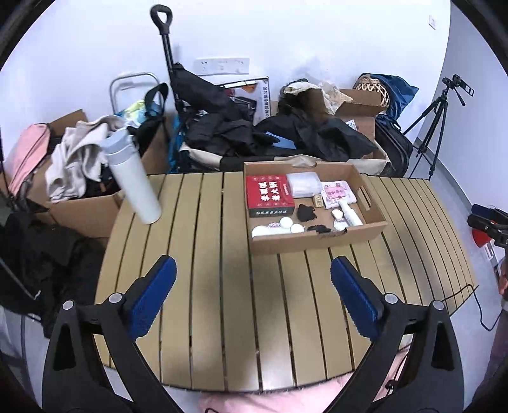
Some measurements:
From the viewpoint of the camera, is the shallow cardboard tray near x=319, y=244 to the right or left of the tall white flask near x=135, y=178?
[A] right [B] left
[A] right
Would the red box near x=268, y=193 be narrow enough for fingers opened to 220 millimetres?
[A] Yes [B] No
[A] Yes
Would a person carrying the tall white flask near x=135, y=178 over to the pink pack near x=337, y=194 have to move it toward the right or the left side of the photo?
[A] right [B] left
[A] right
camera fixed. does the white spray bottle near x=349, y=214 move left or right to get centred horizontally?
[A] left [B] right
[A] left
